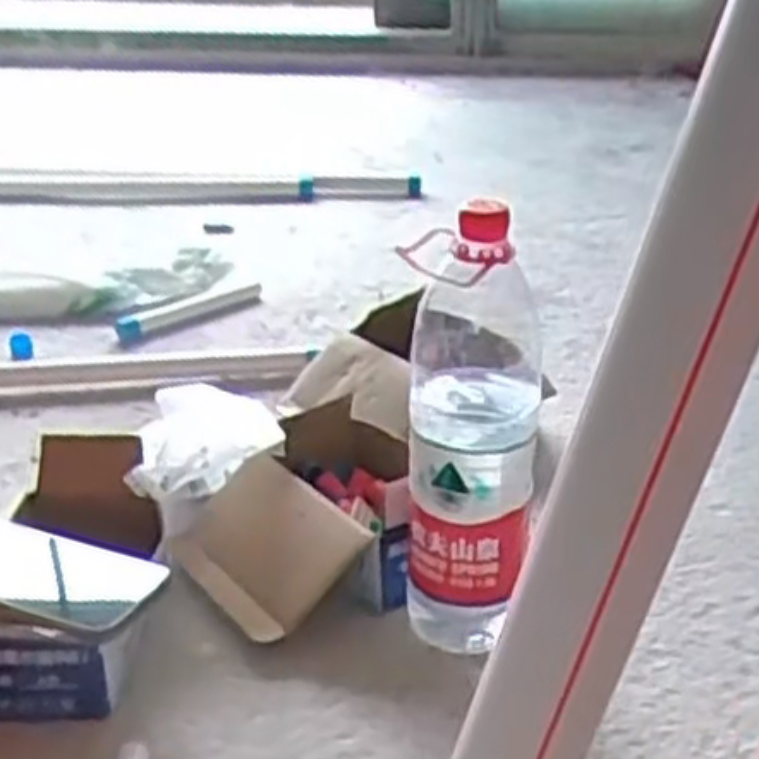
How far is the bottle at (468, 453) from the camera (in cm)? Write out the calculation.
Edges: (468, 200), (477, 654)
True size ≈ 31.3 cm
Size in the image = √((477 − 468)² + (654 − 200)²) = 454 px
Focal length ≈ 1170 px
Depth = focal length × true size ÷ size in the image = 1170 × 31.3 ÷ 454 = 80.7 cm
